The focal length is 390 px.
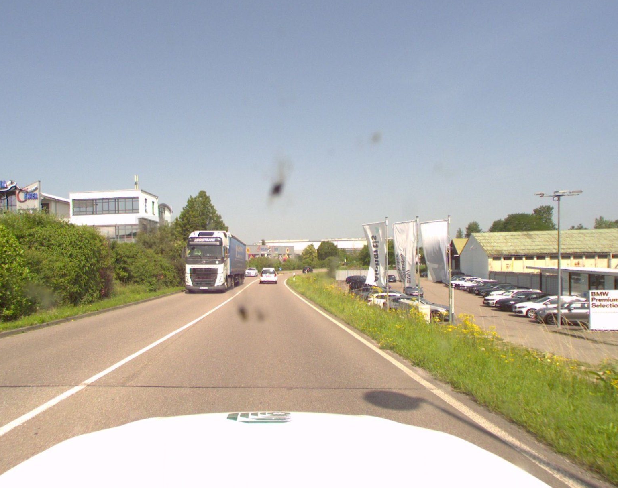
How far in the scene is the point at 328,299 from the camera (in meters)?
16.3

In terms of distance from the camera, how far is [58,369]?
556 centimetres

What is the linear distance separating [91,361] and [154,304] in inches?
431

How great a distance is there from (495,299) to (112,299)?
30.3 m

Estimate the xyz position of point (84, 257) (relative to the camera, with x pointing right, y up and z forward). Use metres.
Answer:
(-8.59, -0.47, 13.77)

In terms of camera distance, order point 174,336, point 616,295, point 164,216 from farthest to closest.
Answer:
point 164,216 → point 616,295 → point 174,336

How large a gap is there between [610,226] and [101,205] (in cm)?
7897

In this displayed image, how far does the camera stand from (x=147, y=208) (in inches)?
2395

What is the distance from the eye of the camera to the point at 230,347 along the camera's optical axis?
7.28m

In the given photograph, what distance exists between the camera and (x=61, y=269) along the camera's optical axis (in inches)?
484

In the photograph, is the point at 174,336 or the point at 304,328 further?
the point at 304,328

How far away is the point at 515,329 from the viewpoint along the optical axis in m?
21.9

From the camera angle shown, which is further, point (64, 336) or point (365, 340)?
point (64, 336)

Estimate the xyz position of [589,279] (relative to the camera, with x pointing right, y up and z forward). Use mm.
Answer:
(20057, -2676, 31721)

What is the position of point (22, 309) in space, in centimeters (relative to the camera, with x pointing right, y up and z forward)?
(-820, -182, 998)

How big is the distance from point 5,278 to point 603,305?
26.3 meters

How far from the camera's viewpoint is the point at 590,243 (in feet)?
200

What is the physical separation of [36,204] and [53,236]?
52.5 m

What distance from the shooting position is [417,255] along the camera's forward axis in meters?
22.1

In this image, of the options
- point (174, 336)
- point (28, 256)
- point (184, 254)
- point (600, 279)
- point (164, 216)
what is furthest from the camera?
point (164, 216)

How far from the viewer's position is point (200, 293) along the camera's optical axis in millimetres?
23865

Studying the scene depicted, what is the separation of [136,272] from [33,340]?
1337 cm

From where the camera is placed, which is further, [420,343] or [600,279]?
[600,279]
